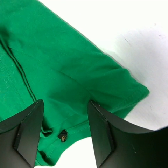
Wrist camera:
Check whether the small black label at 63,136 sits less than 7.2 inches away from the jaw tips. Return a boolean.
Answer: true
